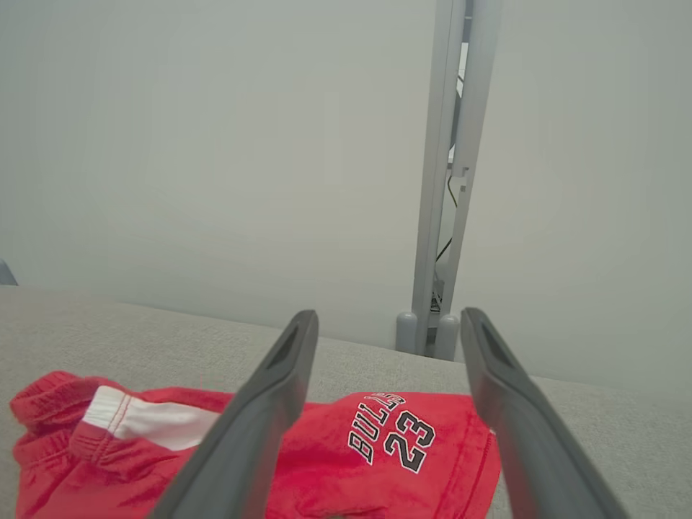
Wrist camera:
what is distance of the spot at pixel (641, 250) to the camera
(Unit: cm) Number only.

47.0

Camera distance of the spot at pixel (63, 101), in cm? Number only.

63.9

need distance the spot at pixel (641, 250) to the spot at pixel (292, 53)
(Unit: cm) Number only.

57.2

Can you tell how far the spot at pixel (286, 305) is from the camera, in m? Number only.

0.711

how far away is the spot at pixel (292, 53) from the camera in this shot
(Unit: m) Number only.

0.502

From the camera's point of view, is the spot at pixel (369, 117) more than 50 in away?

No

